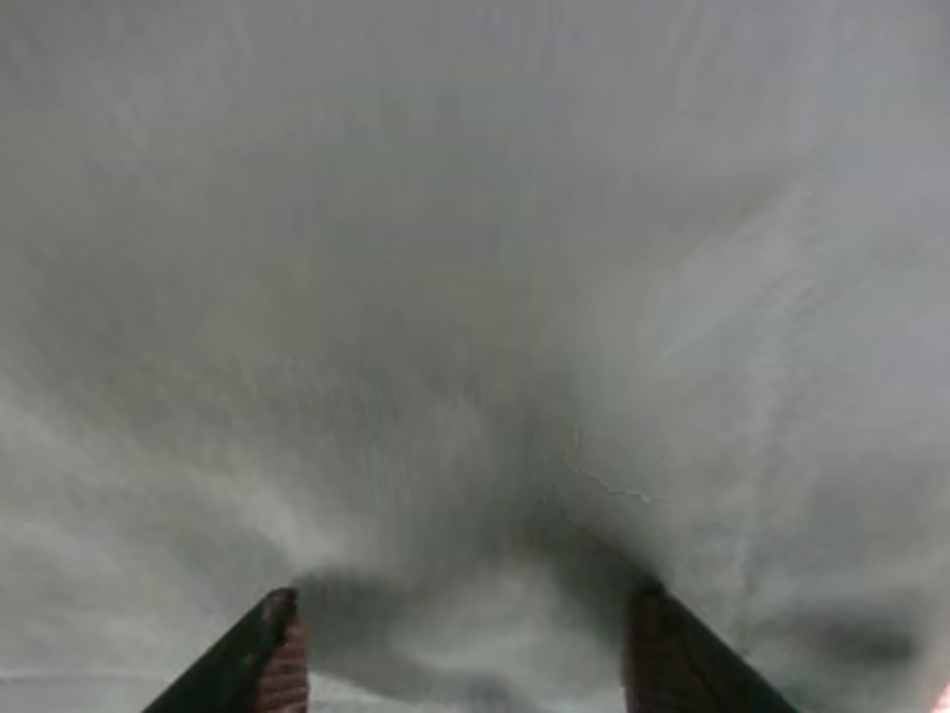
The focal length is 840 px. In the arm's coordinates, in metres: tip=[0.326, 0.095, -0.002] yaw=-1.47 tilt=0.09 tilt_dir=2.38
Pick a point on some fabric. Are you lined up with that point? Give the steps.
Fabric: at (423, 238)
Spot straight below the gripper: (490, 576)
Error right in the picture ≈ -0.007 m
Error up in the picture ≈ 0.045 m
Picture right, in the arm's axes = (cos(yaw), sin(yaw)) = (cos(-1.47), sin(-1.47)) = (0.101, -0.995)
Picture up, in the arm's axes = (-sin(yaw), cos(yaw)) = (0.995, 0.101)
Move = error right × picture right + error up × picture up = -0.007 × (0.101, -0.995) + 0.045 × (0.995, 0.101) = (0.044, 0.012) m
Target = tip + move = (0.326, 0.095) + (0.044, 0.012) = (0.370, 0.107) m
Length of the move = √(0.044² + 0.012²) = 0.046 m
Lined up (within 0.02 m)? 0.046 ≥ 0.02, so no
